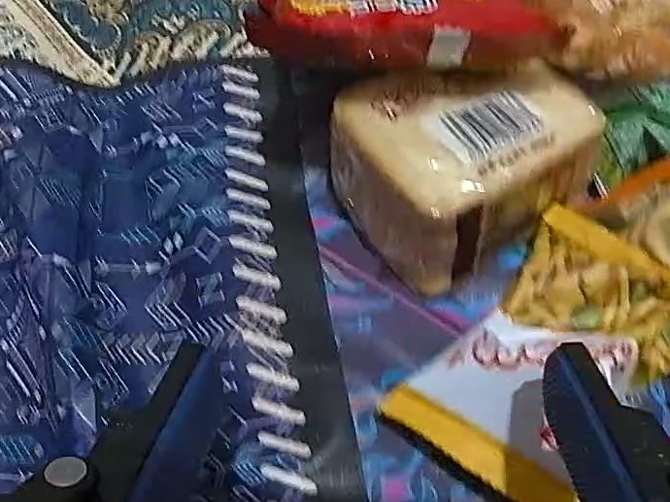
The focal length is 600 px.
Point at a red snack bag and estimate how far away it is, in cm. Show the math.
Pixel: (349, 17)
Edge pixels: (246, 18), (550, 18)
Apparent size = 550 - 246 = 304 px
Actual size: about 9.2 cm
Distance from the camera = focal length * actual size / apparent size = 600 * 9.2 / 304 = 18.2 cm
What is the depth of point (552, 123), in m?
0.173
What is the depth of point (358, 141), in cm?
16.5
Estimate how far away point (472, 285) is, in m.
0.178
